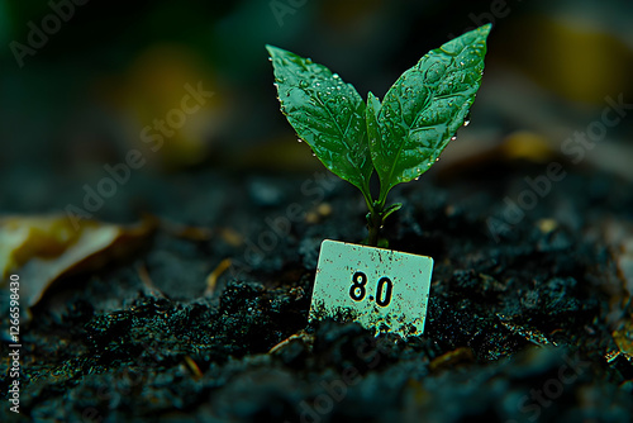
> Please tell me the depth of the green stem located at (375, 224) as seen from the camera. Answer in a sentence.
The range from the camera to the green stem located at (375, 224) is 21 cm.
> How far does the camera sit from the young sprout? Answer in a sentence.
In this image, the depth of the young sprout is roughly 21 cm.
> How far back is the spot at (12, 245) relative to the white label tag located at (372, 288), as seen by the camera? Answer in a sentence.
Taking the white label tag located at (372, 288) as the reference, the spot at (12, 245) is farther away by 6 cm.
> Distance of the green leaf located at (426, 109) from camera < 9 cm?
No.
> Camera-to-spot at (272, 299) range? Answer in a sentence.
The photo places the spot at (272, 299) at a depth of 22 cm.
